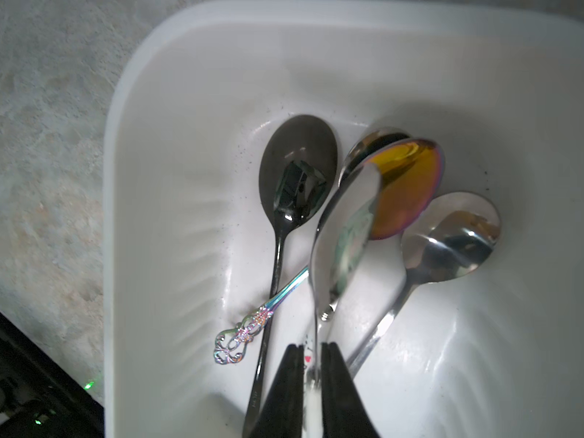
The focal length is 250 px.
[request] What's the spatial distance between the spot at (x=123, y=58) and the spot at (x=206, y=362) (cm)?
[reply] 18.4
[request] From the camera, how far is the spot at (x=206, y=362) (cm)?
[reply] 17.1
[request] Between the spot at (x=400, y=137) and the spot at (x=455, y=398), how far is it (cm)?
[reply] 12.8
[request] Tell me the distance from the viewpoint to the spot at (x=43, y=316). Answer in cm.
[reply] 22.5
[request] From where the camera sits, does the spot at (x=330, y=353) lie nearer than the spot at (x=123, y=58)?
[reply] Yes
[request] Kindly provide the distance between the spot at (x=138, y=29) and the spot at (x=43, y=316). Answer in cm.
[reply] 23.4
